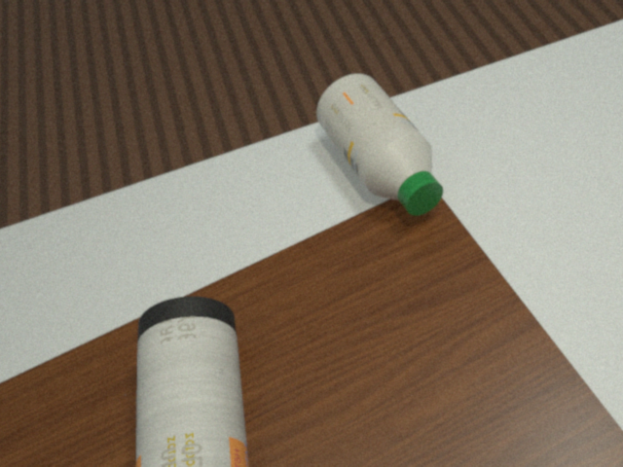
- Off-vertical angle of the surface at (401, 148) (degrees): 58
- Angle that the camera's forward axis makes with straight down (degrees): 39
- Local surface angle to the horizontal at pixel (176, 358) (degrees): 6
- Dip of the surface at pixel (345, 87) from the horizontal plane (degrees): 7
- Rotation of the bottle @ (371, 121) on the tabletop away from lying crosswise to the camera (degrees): 65
